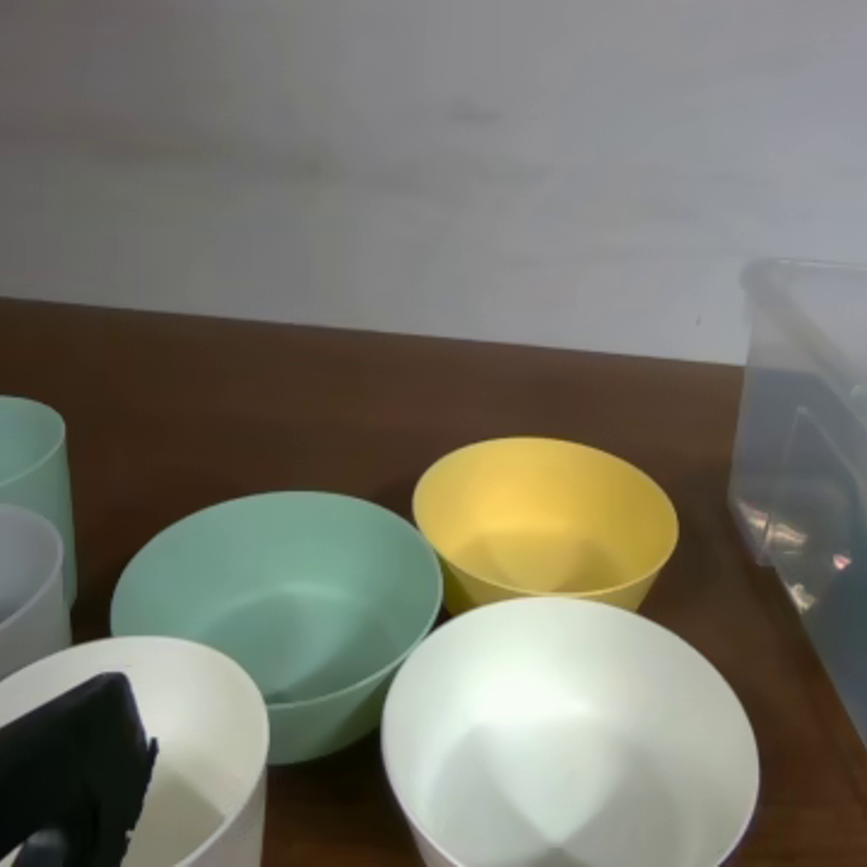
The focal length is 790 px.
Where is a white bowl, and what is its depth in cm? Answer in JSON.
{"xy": [569, 755], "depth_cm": 28.7}
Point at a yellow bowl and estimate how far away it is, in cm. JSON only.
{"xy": [543, 518], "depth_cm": 40.9}
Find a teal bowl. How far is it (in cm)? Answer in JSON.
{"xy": [292, 579], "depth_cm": 34.8}
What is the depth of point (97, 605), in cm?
34.2
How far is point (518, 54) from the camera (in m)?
0.524
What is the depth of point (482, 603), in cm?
31.2
